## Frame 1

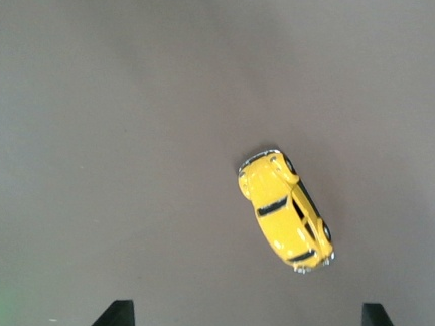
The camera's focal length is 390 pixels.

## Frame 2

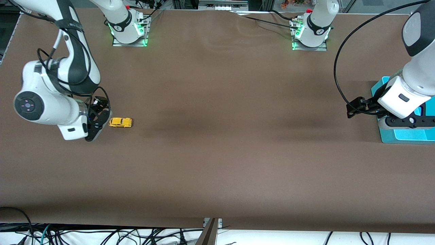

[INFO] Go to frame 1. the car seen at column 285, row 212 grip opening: 50 mm
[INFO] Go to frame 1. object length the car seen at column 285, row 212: 110 mm
